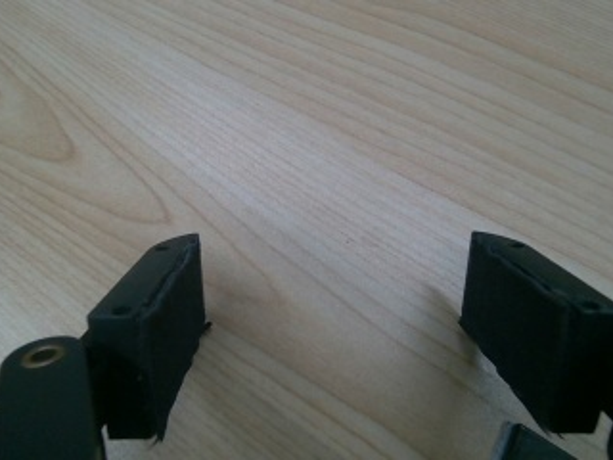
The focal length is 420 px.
Between the point at (564, 96) and the point at (472, 390), the nearer to the camera turns out to be the point at (472, 390).
Between the point at (395, 317) and the point at (284, 148), the nearer to the camera turns out to be the point at (395, 317).
Between the point at (579, 276) and the point at (227, 54), the nearer to the camera turns out to be the point at (579, 276).
From the viewpoint of this photo, the point at (227, 127) is 13.8cm away.
The distance from the point at (227, 127) to the point at (472, 390) is 10.6cm.
